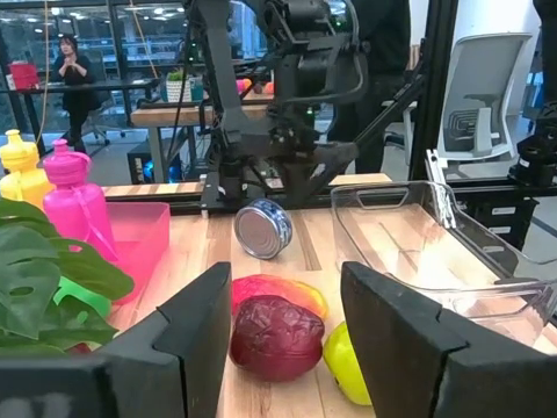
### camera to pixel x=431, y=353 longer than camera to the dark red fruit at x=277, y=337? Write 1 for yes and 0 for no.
0

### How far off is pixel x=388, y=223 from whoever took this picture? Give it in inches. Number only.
26.4

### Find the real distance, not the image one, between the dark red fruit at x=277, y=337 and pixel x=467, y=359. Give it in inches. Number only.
11.5

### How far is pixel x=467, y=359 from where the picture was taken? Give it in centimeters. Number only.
5.8

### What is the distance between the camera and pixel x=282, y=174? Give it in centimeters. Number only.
53.2

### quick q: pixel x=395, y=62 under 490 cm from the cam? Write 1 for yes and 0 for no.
1

